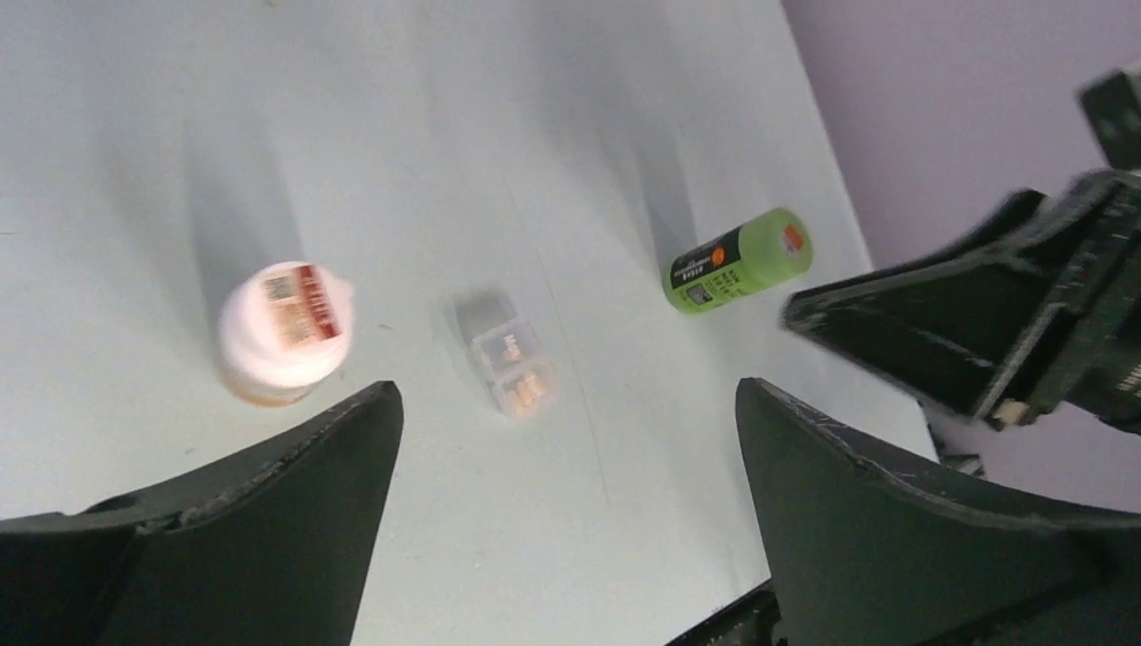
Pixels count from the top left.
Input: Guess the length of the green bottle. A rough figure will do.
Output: 11cm
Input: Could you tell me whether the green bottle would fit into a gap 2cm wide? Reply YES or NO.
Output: NO
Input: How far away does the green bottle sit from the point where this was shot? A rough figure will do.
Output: 40cm
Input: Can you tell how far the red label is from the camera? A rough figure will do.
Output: 21cm
